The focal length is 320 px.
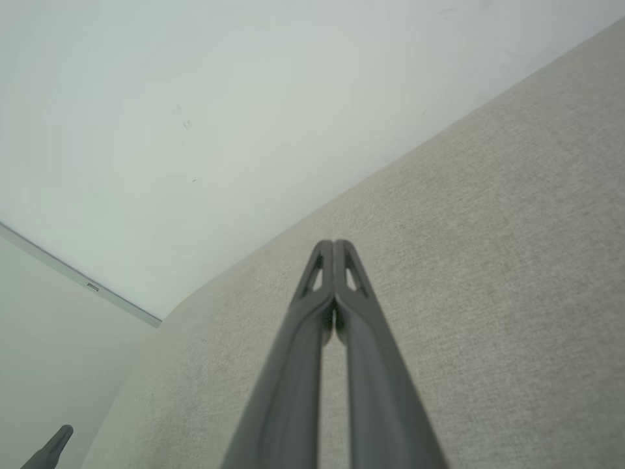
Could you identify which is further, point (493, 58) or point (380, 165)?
point (380, 165)

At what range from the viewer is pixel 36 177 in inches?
32.72

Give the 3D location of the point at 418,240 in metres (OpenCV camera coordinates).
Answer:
(0.100, 0.005, 0.293)

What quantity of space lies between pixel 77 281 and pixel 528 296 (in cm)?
123.9

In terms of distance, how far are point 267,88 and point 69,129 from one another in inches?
19.16

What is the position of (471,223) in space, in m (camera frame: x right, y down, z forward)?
(0.135, -0.010, 0.260)

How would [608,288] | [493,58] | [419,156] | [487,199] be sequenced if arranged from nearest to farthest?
1. [608,288]
2. [487,199]
3. [419,156]
4. [493,58]

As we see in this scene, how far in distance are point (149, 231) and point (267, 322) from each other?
62.6cm

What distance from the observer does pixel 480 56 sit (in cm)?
49.5

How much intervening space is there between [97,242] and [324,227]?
79.0 centimetres

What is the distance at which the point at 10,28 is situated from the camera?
611 mm

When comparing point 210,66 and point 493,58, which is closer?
point 493,58

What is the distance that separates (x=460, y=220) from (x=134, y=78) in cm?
66.6

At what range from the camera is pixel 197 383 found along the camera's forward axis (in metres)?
0.413

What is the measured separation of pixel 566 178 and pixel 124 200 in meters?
0.899

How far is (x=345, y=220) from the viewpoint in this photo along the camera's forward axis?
16.93 inches

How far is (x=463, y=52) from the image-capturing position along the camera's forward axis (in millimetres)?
497

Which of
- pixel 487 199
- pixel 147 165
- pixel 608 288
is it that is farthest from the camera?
pixel 147 165

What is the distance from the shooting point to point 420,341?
223mm

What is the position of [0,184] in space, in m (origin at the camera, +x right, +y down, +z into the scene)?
(-0.848, -0.137, 0.871)

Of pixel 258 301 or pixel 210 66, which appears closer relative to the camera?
pixel 258 301

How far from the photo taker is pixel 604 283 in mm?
165

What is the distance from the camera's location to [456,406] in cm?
18.2
